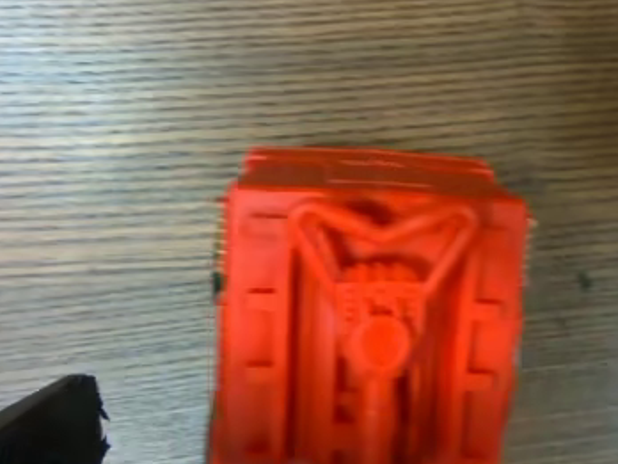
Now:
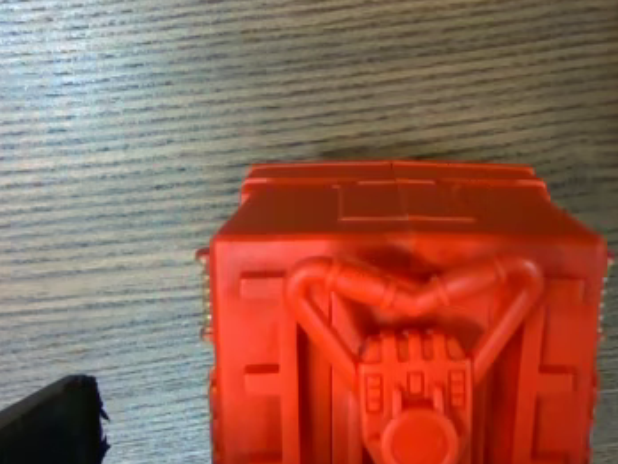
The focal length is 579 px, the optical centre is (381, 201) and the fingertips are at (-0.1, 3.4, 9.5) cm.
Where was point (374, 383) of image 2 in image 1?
[349, 297]
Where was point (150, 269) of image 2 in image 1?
[149, 240]
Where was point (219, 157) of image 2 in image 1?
[218, 144]
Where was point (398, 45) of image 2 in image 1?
[379, 56]
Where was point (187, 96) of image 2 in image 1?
[193, 90]
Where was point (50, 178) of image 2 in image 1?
[65, 155]
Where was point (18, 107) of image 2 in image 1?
[41, 91]
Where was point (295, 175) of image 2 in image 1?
[289, 155]
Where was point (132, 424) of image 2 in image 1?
[123, 382]
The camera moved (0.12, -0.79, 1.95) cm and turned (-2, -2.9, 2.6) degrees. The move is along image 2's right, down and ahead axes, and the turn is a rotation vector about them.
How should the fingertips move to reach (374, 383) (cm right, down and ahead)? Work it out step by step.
In image 1: (349, 297)
Lens distortion: small
With the camera's turn undone = (349, 297) rotated by (2, 2.9, -2.6) degrees = (382, 277)
Disparity in y = 277 − 383 = -106 px
Pixels from centre = 277 − 201 = 76 px
Depth = (focal length × move down − pixels from centre × move ahead) / disparity = (579 × (-0.79) − 76 × 1.95) / (-106) = (-457.41 − 148.2) / (-106) = -605.61 / (-106) = 5.7 cm
Right of the camera = (x − centre x) × depth / focal length = (374 − 381) × 5.7 / 579 = -0.1 cm
Down from the camera = (y − centre y) × depth / focal length = (383 − 201) × 5.7 / 579 = 1.8 cm
From the fingertips = (right, down, depth) − fingertips = (-0.1, 1.8, 5.7) − (-0.1, 3.4, 9.5) = (0.0, -1.6, -3.8) cm
Between the fingers? no
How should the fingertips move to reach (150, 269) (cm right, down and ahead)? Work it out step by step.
In image 1: (149, 240)
Lens distortion: small
With the camera's turn undone = (149, 240) rotated by (2, 2.9, -2.6) degrees = (184, 229)
Disparity in y = 229 − 269 = -40 px
Pixels from centre = 229 − 201 = 28 px
Depth = (focal length × move down − pixels from centre × move ahead) / disparity = (579 × (-0.79) − 28 × 1.95) / (-40) = (-457.41 − 54.6) / (-40) = -512.01 / (-40) = 12.8 cm
Right of the camera = (x − centre x) × depth / focal length = (150 − 381) × 12.8 / 579 = -5.1 cm
Down from the camera = (y − centre y) × depth / focal length = (269 − 201) × 12.8 / 579 = 1.5 cm
From the fingertips = (right, down, depth) − fingertips = (-5.1, 1.5, 12.8) − (-0.1, 3.4, 9.5) = (-5.0, -1.9, 3.3) cm
Between the fingers? no
